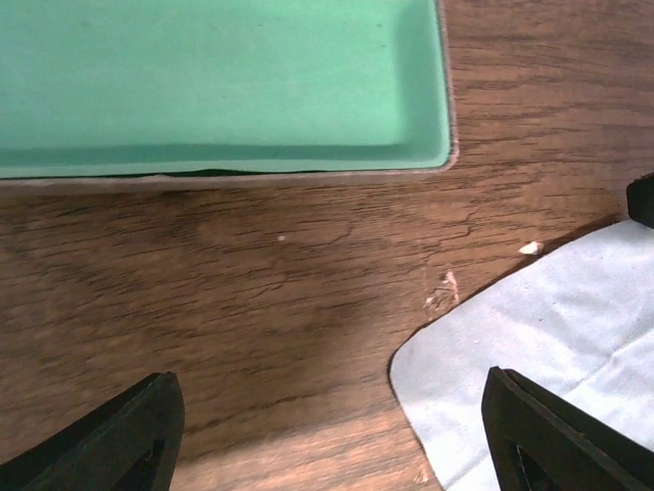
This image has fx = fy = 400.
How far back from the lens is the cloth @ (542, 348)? Depth: 14.8 centimetres.
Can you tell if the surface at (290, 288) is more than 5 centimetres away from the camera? Yes
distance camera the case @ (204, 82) The camera is 11.8 centimetres from the case @ (204, 82).
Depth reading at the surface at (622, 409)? Depth: 15.8 centimetres.
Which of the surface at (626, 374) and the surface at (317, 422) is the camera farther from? The farther one is the surface at (626, 374).
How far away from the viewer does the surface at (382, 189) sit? 13.3 centimetres.
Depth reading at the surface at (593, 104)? 16.4 centimetres.
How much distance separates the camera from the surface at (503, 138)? Close to 14.9 centimetres.
